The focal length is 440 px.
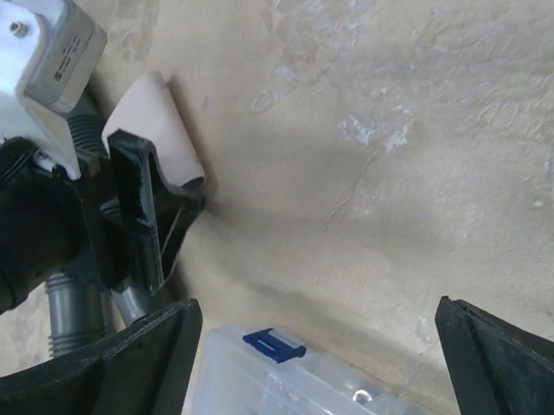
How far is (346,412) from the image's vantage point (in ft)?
0.653

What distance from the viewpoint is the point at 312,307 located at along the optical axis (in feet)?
0.865

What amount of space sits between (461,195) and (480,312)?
0.314 feet

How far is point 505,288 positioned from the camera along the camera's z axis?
0.189 m

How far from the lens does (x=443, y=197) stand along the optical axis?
0.211 metres

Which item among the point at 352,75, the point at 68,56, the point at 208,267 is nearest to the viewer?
the point at 68,56

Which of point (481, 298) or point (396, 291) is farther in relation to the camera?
point (396, 291)

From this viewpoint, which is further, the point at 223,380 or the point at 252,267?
the point at 252,267

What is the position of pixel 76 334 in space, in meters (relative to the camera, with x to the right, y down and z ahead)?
(-0.167, 0.107, 0.388)

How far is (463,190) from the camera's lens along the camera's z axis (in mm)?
204

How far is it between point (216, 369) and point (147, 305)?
0.299 ft

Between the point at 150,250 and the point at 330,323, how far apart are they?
0.358 feet

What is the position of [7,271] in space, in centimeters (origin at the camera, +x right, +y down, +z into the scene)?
(-11.9, 2.9, 21.0)

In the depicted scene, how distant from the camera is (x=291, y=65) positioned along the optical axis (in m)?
0.284

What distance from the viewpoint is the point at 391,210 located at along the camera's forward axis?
0.757ft

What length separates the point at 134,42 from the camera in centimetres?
41.5

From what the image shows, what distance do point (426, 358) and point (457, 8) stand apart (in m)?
0.174

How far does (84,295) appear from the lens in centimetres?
39.8

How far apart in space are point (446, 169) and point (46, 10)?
0.185 metres

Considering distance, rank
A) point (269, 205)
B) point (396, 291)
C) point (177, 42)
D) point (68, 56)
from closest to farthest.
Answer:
1. point (68, 56)
2. point (396, 291)
3. point (269, 205)
4. point (177, 42)

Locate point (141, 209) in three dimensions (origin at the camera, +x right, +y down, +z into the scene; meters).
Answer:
(-0.070, 0.001, 0.240)

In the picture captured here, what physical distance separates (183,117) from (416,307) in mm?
236

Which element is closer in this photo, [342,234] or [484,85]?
[484,85]
